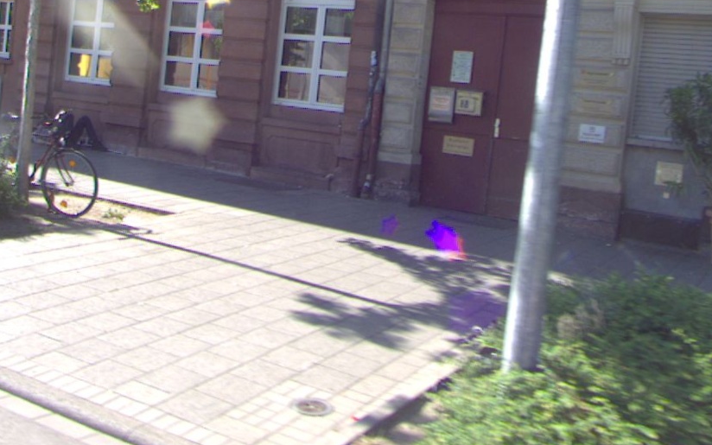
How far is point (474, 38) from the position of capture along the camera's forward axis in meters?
11.6

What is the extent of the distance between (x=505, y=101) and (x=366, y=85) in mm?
1951

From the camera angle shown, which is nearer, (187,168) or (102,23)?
(187,168)

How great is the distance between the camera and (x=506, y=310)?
669 centimetres

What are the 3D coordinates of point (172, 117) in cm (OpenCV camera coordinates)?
(-305, -168, 1387)

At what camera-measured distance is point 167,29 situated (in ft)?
46.2

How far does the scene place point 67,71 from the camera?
1529 cm

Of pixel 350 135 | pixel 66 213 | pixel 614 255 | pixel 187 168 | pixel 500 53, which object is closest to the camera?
pixel 66 213

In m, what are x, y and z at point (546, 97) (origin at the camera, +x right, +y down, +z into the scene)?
(2.48, -1.59, 11.29)

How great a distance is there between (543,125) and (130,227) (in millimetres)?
5657

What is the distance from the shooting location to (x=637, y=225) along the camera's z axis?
1061 cm

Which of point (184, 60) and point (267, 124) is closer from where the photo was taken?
point (267, 124)

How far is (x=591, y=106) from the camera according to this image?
1057 cm

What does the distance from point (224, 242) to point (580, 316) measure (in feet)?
12.4

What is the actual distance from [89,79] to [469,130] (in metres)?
7.27

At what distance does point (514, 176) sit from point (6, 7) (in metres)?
10.6

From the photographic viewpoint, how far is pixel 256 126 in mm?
13020

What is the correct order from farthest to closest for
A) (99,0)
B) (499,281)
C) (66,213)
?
(99,0) > (66,213) > (499,281)

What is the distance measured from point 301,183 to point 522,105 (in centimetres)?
336

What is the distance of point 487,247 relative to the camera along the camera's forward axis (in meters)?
9.20

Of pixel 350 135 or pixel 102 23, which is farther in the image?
pixel 102 23

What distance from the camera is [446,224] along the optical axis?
34.8ft

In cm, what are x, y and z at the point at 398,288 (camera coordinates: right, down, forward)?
(33, 49, 698)
